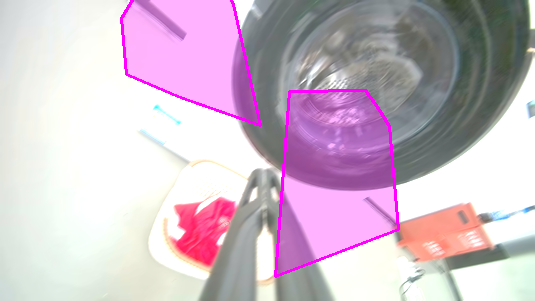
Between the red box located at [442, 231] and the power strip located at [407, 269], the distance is 37.3 centimeters.
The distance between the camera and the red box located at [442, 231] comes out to 141.1 centimeters.
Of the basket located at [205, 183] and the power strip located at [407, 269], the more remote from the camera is the power strip.
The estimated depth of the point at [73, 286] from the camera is 33.3 centimeters.
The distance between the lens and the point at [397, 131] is 45.4 centimeters.
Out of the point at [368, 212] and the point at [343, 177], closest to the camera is the point at [343, 177].
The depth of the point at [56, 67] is 50.1 centimeters.
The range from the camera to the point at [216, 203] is 53.1 centimeters.
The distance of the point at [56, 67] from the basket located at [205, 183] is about 49.4 centimeters.
